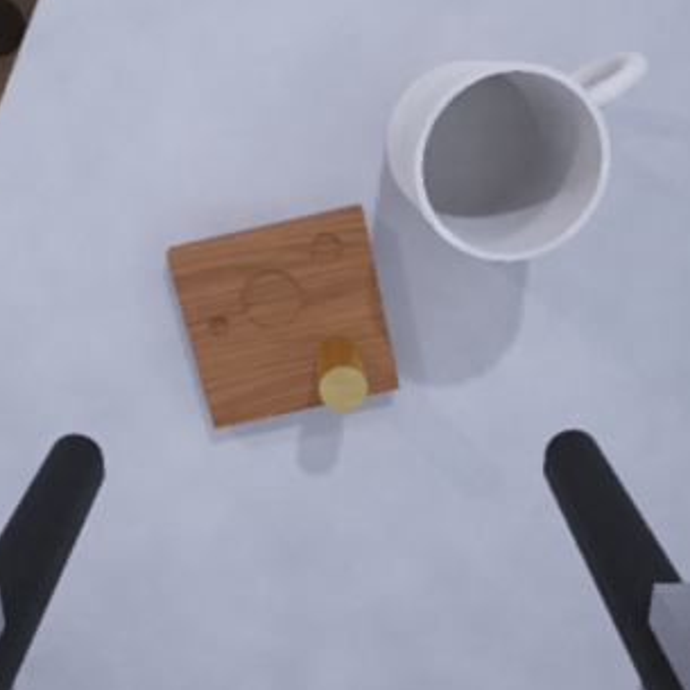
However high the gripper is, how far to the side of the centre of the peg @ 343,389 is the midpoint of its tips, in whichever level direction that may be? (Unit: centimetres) about 8.6 centimetres
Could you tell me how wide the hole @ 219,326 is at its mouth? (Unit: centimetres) about 1.1 centimetres
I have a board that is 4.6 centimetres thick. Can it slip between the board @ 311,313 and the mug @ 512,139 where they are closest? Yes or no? no
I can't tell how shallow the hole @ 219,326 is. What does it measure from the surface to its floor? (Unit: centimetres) about 0.4 centimetres
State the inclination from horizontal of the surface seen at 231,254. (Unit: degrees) about 1°
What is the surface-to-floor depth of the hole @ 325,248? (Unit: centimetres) about 0.3 centimetres
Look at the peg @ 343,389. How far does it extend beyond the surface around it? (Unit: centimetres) about 4.8 centimetres
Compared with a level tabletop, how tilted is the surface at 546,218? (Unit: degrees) about 90°
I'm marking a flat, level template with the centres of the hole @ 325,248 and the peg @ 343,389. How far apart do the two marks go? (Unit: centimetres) about 5.7 centimetres
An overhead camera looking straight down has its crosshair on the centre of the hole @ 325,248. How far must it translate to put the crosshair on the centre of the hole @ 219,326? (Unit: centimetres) about 6.8 centimetres
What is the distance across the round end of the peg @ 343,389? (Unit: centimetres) about 2.3 centimetres
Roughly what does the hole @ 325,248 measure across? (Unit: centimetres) about 1.7 centimetres
